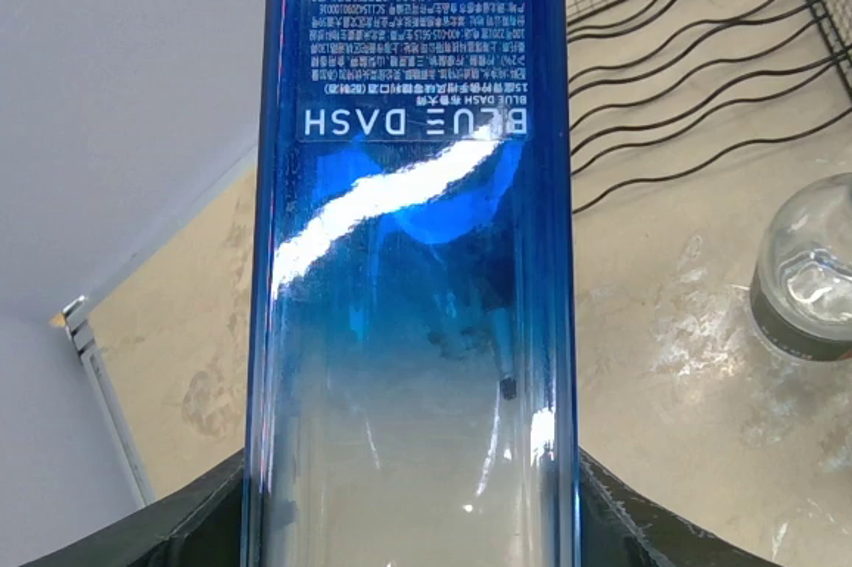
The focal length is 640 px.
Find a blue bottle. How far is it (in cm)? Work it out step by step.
Location: (409, 520)
Opposite edges: (252, 335), (571, 335)
Span in the image = 571 - 252 = 319 px
Real span ~ 5.7 cm
Depth = focal length * real span / span in the image = 640 * 5.7 / 319 = 11.4 cm
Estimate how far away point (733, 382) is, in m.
0.479
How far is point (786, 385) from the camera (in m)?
0.466
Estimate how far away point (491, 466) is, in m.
0.111
